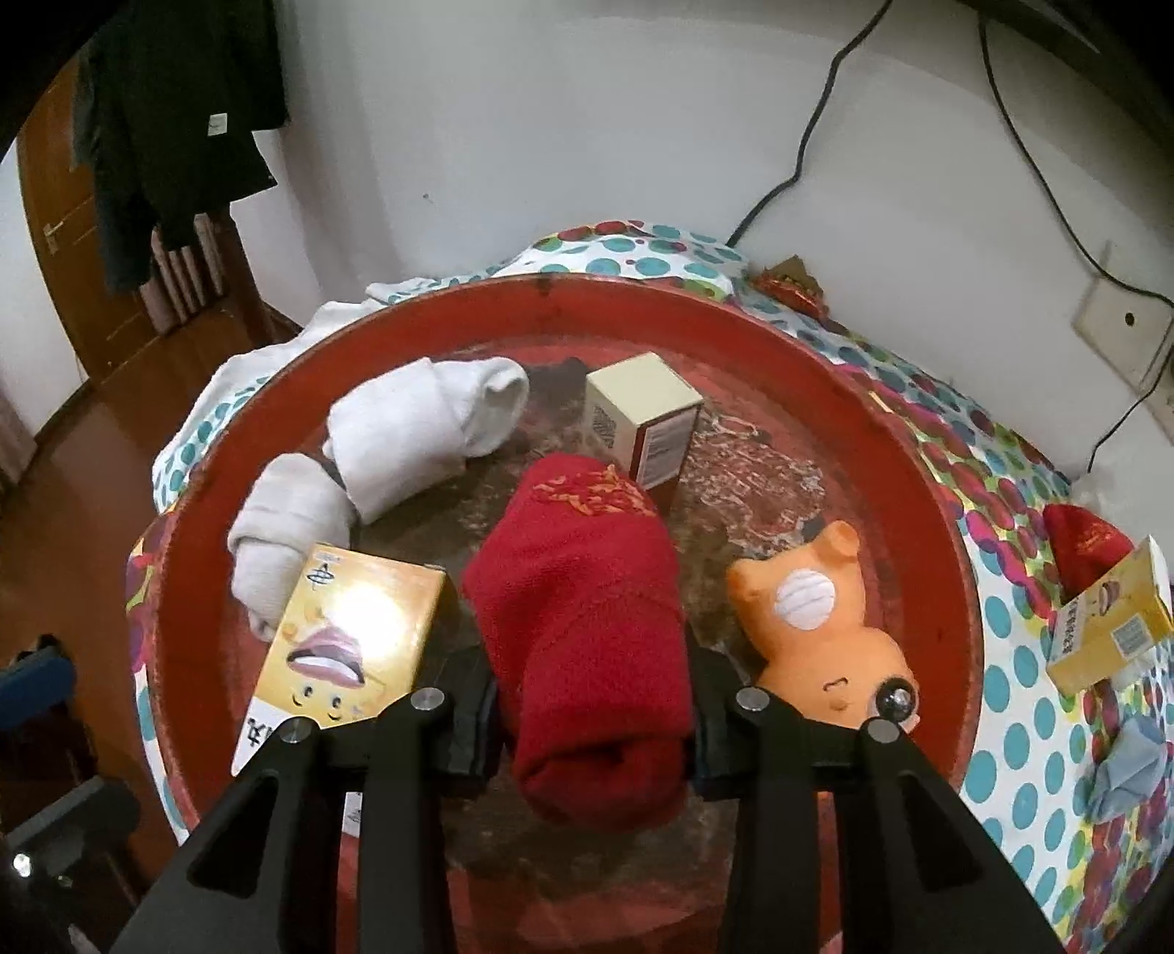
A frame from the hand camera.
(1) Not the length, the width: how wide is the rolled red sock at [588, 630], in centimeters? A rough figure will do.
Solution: 4 cm
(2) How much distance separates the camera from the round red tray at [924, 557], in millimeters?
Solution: 150 mm
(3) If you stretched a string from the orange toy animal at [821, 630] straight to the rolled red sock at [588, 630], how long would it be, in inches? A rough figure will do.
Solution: 3 in
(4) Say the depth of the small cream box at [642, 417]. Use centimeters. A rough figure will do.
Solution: 13 cm
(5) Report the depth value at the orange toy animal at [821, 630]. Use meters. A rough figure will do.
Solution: 0.12 m
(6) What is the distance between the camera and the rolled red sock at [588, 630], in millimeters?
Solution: 76 mm
